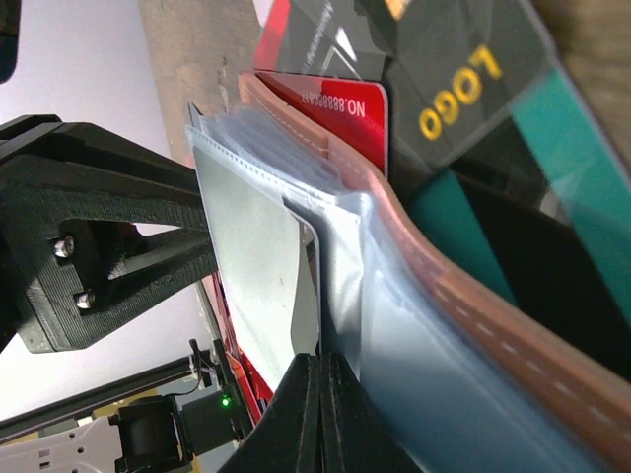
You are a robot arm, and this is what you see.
the black card at (454, 79) distance from lens ... 2.0 inches
the thin pale card at (306, 286) vs the surface at (233, 99) nearer ... the thin pale card at (306, 286)
depth to the surface at (284, 287) ... 3.7 inches
depth to the surface at (395, 301) ... 2.6 inches
the surface at (74, 272) observed depth ... 4.9 inches
the surface at (219, 232) range from camera ... 4.6 inches
